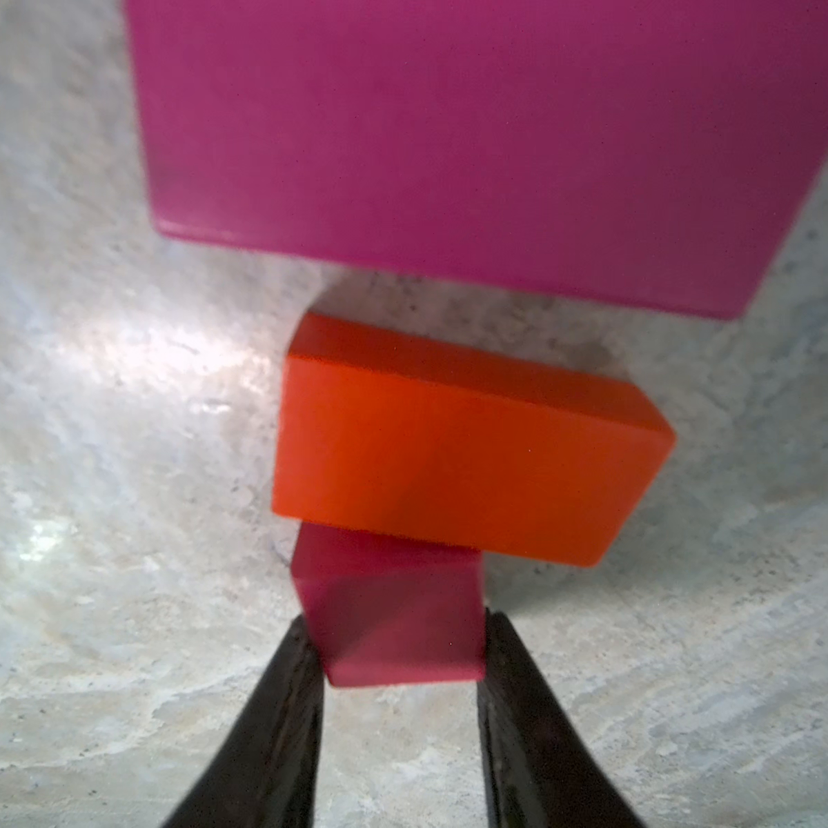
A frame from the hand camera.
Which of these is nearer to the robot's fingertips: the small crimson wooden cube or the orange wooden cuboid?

The small crimson wooden cube.

